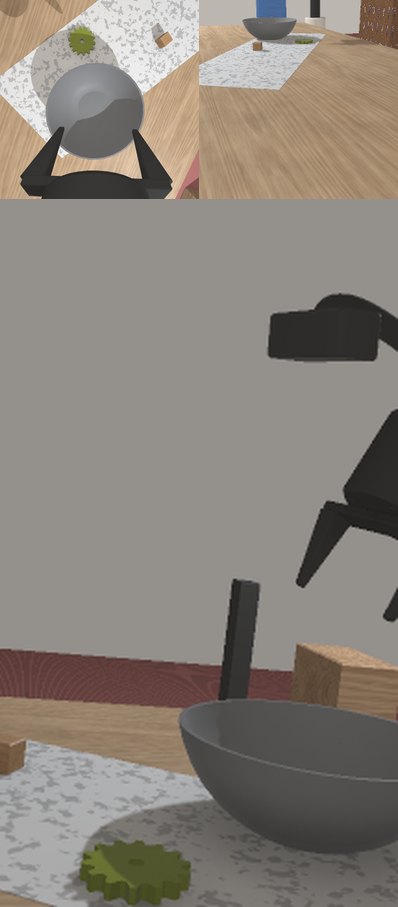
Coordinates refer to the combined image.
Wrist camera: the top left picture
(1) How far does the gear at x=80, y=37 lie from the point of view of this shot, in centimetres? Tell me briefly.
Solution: The range from the camera to the gear at x=80, y=37 is 23.2 centimetres.
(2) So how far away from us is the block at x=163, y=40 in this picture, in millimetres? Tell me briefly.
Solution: The block at x=163, y=40 has a depth from the camera of 240 millimetres.
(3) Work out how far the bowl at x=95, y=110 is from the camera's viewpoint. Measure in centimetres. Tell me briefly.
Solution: The bowl at x=95, y=110 appears at a camera distance of 25.9 centimetres.
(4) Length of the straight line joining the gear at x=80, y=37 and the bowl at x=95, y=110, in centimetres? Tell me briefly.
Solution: As the crow flies, the gear at x=80, y=37 to the bowl at x=95, y=110 is 14.5 centimetres.
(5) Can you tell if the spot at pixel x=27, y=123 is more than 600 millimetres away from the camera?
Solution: no
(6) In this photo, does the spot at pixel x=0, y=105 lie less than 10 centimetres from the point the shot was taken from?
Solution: no
